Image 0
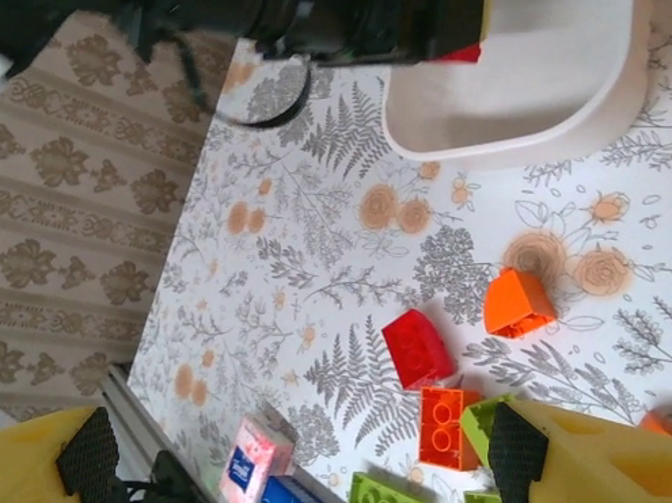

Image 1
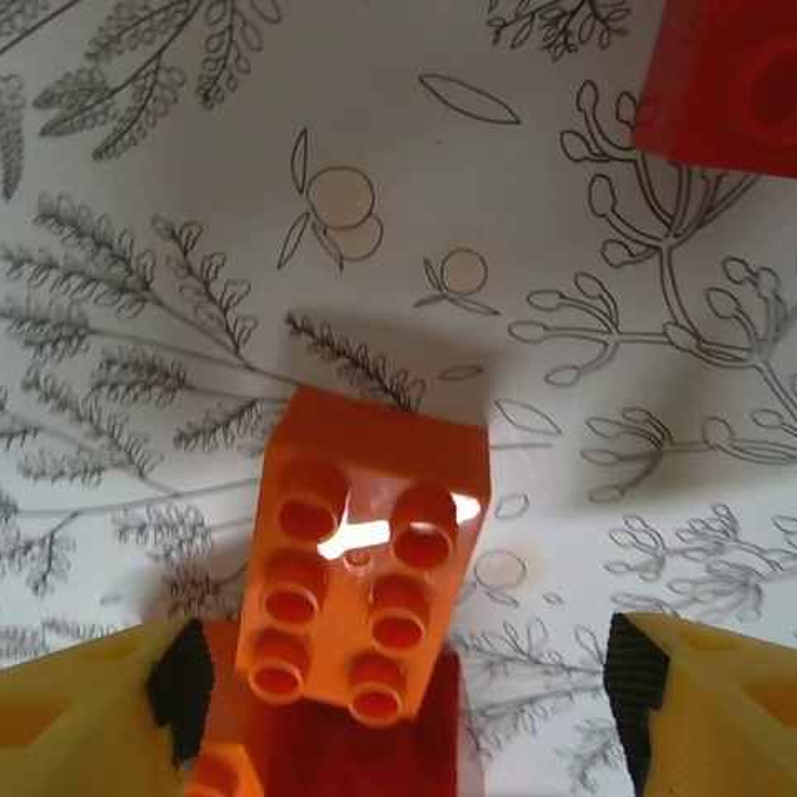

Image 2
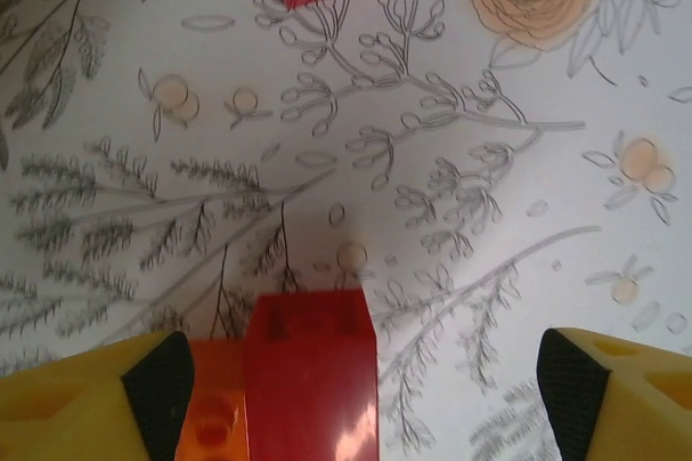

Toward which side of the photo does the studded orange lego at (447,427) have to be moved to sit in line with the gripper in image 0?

Left.

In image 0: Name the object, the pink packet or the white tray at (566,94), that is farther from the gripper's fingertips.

The pink packet.

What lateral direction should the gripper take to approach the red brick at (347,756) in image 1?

Left.

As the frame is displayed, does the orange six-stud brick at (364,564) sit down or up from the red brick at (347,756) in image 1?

Up.

